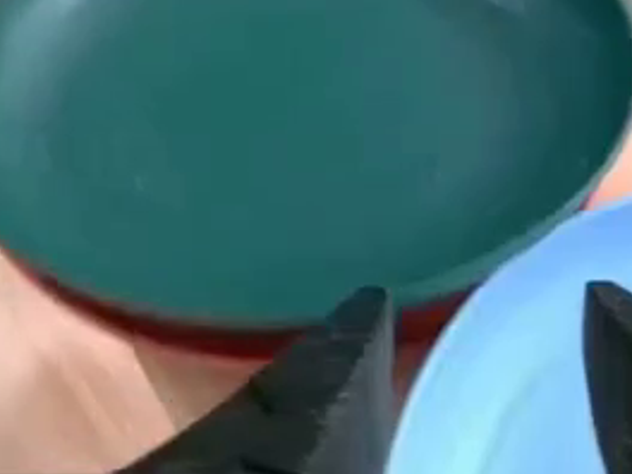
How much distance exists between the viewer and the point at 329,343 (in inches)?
3.40

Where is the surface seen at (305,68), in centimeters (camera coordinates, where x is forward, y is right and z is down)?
(25.1, -0.3, -5.5)

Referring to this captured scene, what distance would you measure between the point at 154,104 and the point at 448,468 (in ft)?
0.451

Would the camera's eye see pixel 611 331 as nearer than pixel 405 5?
Yes

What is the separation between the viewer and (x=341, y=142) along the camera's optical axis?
239 mm

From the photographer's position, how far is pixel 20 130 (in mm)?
227

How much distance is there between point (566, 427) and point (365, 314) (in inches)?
4.78

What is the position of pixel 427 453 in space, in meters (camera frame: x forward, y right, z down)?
(0.179, 0.026, 0.049)

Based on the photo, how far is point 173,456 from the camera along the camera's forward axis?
6.5 cm

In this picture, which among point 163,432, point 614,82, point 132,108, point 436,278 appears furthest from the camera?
point 163,432

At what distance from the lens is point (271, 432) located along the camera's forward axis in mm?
68

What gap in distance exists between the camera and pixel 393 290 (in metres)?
0.189

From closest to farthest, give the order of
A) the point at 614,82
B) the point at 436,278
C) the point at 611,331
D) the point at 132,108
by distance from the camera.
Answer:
the point at 611,331
the point at 436,278
the point at 614,82
the point at 132,108

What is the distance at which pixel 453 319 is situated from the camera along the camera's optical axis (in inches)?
7.39

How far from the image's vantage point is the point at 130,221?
22.2 cm

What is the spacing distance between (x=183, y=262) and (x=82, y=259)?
0.025m

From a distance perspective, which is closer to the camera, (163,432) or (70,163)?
(70,163)

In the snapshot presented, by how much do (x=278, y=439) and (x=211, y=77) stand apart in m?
0.197

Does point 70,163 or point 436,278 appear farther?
point 70,163

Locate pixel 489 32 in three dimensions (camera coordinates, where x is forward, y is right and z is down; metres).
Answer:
(0.248, 0.057, -0.067)

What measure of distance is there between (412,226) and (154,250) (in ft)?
0.233

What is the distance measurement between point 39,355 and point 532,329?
262mm

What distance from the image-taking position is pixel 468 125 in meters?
0.236
